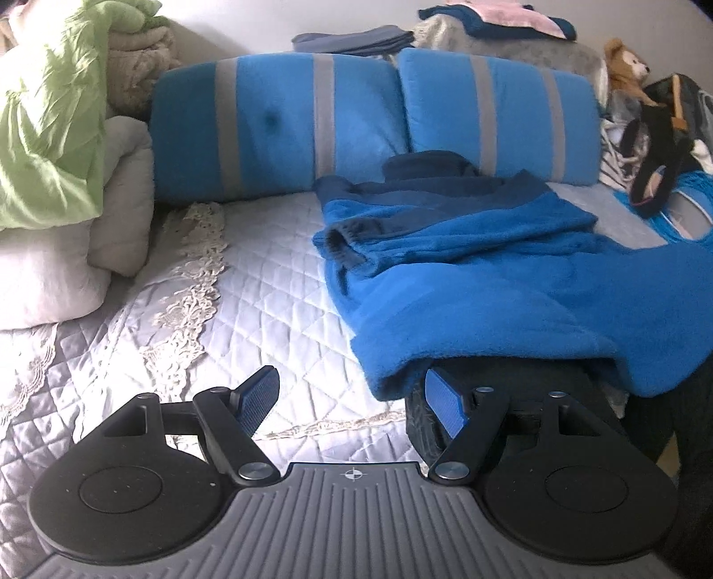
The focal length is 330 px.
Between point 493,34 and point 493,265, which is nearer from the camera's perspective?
point 493,265

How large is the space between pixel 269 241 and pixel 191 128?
291 millimetres

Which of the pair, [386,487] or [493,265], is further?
[493,265]

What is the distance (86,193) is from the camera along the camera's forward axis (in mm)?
259

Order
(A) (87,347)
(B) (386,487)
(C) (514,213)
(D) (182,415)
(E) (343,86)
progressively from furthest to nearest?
(E) (343,86) > (C) (514,213) > (A) (87,347) > (D) (182,415) > (B) (386,487)

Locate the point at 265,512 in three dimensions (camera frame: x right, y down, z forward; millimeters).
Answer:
(-16, 38, 48)

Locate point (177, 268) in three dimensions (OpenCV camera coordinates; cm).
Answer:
(-26.5, -4.4, 43.9)

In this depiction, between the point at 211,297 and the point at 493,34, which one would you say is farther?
the point at 493,34

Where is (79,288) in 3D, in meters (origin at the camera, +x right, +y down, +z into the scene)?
(-0.365, -0.012, 0.323)

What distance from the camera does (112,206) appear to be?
388 millimetres

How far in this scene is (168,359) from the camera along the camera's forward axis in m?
0.316

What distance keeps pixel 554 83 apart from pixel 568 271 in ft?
1.966

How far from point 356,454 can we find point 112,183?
19.97 inches

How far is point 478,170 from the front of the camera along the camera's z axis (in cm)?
65.3

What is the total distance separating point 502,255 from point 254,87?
0.533 metres

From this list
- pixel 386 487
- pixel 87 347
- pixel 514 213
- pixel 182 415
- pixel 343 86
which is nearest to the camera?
pixel 386 487

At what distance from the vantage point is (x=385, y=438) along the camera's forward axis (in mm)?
258

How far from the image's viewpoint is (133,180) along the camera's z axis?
429 mm

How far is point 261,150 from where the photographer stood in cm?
56.6

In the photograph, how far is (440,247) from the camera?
1.247 ft

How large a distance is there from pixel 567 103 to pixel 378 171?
0.553 meters

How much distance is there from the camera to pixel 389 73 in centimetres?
57.6

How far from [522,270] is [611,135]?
0.647 meters
